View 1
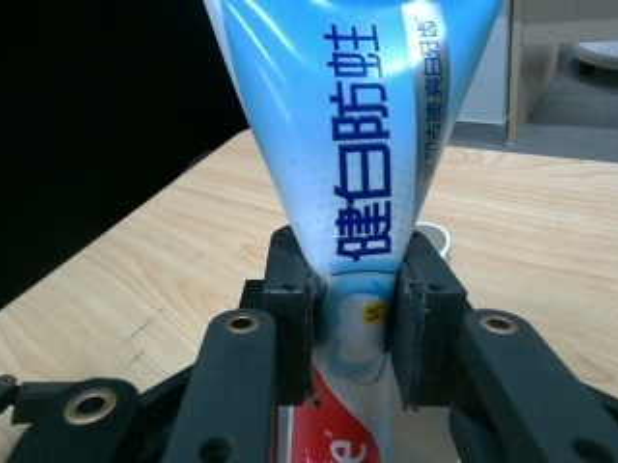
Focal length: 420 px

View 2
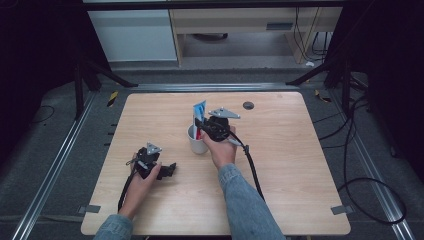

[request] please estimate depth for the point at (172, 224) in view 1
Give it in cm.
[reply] 39.1 cm
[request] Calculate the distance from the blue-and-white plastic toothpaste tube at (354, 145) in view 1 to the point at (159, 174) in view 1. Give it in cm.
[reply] 138.5 cm
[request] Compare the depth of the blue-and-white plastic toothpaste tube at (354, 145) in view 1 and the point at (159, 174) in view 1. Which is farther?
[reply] the point at (159, 174) in view 1
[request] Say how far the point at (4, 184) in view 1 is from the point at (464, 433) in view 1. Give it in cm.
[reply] 120.2 cm
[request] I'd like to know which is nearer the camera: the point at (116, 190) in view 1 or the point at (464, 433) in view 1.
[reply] the point at (464, 433) in view 1
